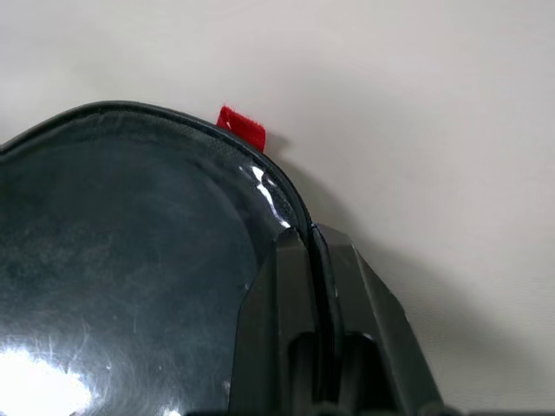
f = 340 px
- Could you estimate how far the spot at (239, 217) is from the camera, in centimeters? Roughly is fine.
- roughly 11 centimeters
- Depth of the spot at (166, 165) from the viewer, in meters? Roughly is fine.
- roughly 0.12 meters
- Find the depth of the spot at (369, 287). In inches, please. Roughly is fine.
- roughly 3 inches
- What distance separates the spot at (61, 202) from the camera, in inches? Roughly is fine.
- roughly 5 inches
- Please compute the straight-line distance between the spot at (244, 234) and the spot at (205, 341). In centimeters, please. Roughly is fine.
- roughly 3 centimeters
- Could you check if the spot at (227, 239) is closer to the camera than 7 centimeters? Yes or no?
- no
